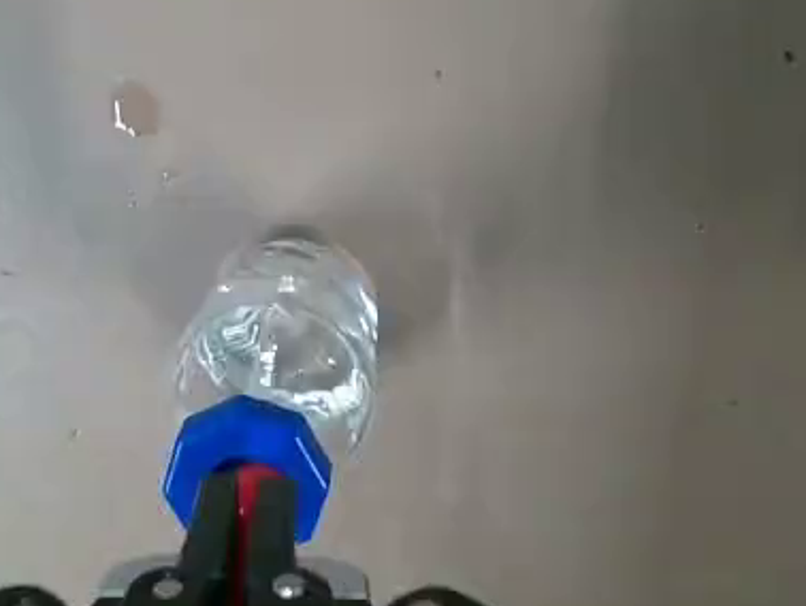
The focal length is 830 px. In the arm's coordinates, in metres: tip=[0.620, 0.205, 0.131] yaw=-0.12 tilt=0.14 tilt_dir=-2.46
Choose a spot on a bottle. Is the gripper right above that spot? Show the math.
Bottle: pixel (282, 331)
Spot straight below the gripper: (266, 464)
Gap right in the picture: about -0.001 m
Gap up in the picture: about 0.016 m
Picture right, in the arm's axes = (cos(yaw), sin(yaw)) = (cos(-0.12), sin(-0.12)) = (0.993, -0.120)
Picture up, in the arm's axes = (-sin(yaw), cos(yaw)) = (0.120, 0.993)
Move = gap right * picture right + gap up * picture up = -0.001 * (0.993, -0.120) + 0.016 * (0.120, 0.993) = (0.001, 0.016) m
New position = tip + move = (0.620, 0.205) + (0.001, 0.016) = (0.621, 0.221) m
Distance to move = sqrt(0.001^2 + 0.016^2) = 0.016 m
Lined up (within 0.02 m)? 0.016 < 0.02, so yes
